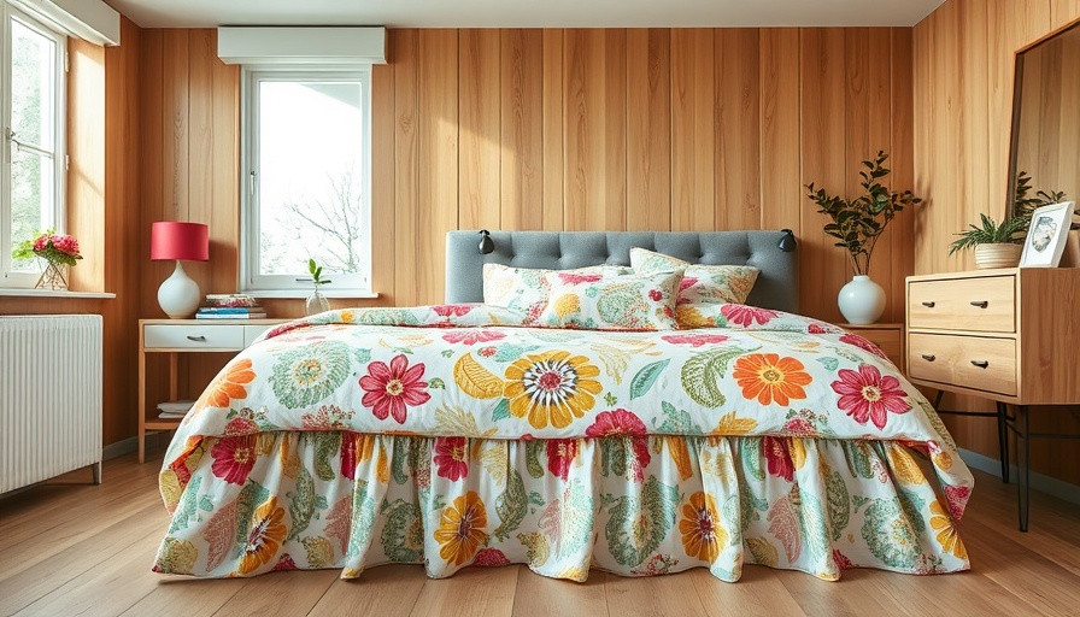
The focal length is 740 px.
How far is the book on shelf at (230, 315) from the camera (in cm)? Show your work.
Edge pixels: (195, 315), (266, 315)
Actual size: about 36.1 cm
Size in the image = 266 - 195 = 71 px
Distance from the camera = focal length * actual size / size in the image = 740 * 36.1 / 71 = 376.3 cm
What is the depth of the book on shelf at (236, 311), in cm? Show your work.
Edge pixels: (198, 310), (265, 310)
Actual size: about 33.7 cm
Size in the image = 265 - 198 = 67 px
Distance from the camera = focal length * actual size / size in the image = 740 * 33.7 / 67 = 372.2 cm
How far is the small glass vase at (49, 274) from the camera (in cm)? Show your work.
Edge pixels: (34, 284), (68, 284)
Actual size: about 15.5 cm
Size in the image = 68 - 34 = 34 px
Distance from the camera = focal length * actual size / size in the image = 740 * 15.5 / 34 = 337.4 cm
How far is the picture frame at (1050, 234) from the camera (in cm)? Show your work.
Edge pixels: (1058, 202), (1041, 268)
Actual size: about 25.0 cm
Size in the image = sqrt((1058 - 1041)^2 + (268 - 202)^2) = 68 px
Distance from the camera = focal length * actual size / size in the image = 740 * 25.0 / 68 = 272.1 cm
